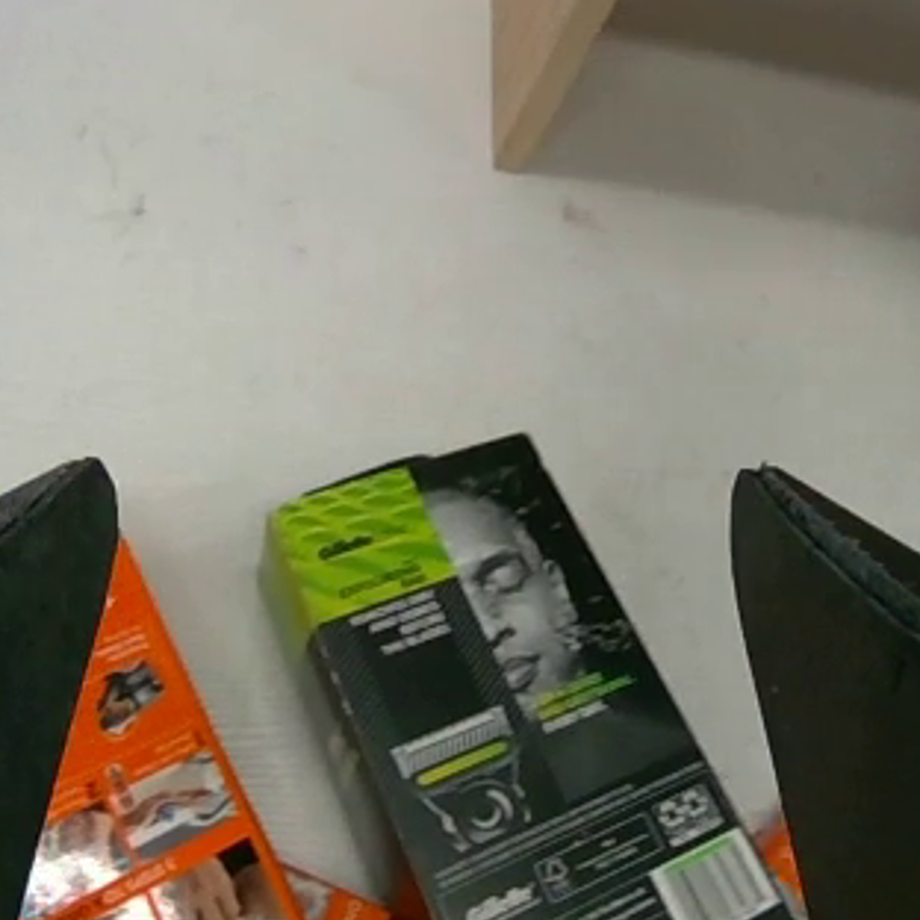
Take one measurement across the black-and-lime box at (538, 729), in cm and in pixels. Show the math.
True size ≈ 9.3 cm
Edge pixels: (387, 809), (653, 669)
Apparent size = √((653 - 387)² + (809 - 669)²) = 301 px
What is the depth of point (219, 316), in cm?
45.7
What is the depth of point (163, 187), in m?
0.477
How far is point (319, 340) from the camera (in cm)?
46.4
